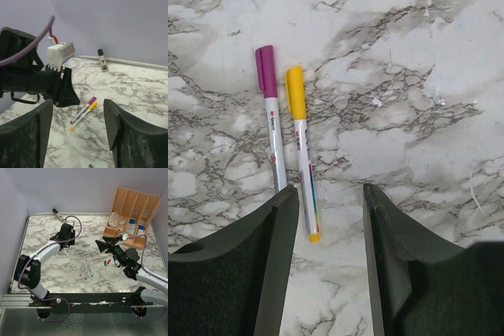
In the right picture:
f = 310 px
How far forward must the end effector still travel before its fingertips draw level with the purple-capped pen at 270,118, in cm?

Approximately 9.3 cm.

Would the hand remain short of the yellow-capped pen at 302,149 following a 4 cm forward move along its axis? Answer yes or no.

Yes.

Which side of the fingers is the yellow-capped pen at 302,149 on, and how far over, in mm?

Left by 26 mm.

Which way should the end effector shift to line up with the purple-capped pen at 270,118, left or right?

Left.

